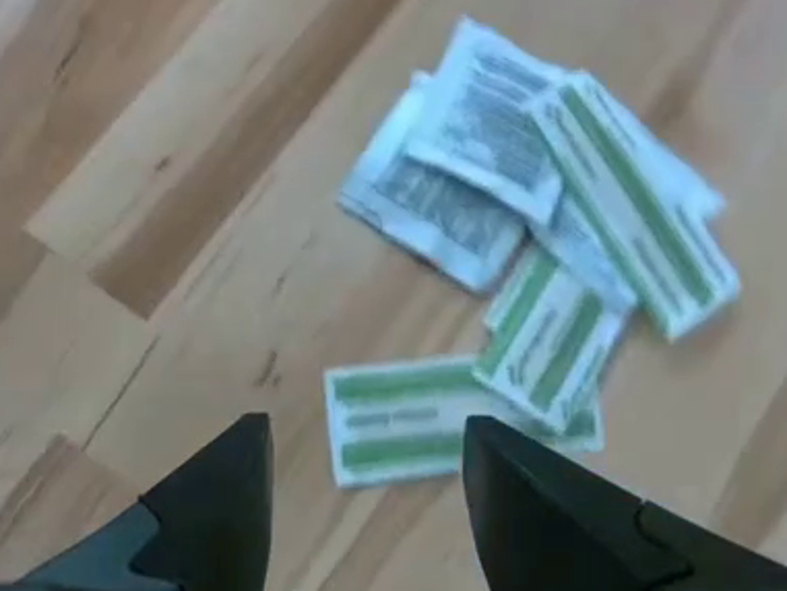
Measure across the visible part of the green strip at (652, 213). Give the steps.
Real size ≈ 8.3 cm
Endpoints: (571, 89), (709, 300)
Apparent size = sqrt((709 - 571)^2 + (300 - 89)^2) = 252 px
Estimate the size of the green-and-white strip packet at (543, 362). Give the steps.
Real size ≈ 4.6 cm
Endpoints: (521, 409), (582, 283)
Apparent size = sqrt((582 - 521)^2 + (409 - 283)^2) = 140 px
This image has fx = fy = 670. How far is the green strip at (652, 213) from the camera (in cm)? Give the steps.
Depth = focal length * real size / apparent size = 670 * 8.3 / 252 = 22.1 cm
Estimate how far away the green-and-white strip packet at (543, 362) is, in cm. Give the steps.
Depth = focal length * real size / apparent size = 670 * 4.6 / 140 = 22.0 cm
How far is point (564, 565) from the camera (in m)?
0.071
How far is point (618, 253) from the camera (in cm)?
21.5
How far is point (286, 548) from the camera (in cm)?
19.5
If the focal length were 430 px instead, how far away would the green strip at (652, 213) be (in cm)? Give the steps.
Depth = focal length * real size / apparent size = 430 * 8.3 / 252 = 14.2 cm
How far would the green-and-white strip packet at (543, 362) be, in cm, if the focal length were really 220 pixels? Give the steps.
Depth = focal length * real size / apparent size = 220 * 4.6 / 140 = 7.2 cm
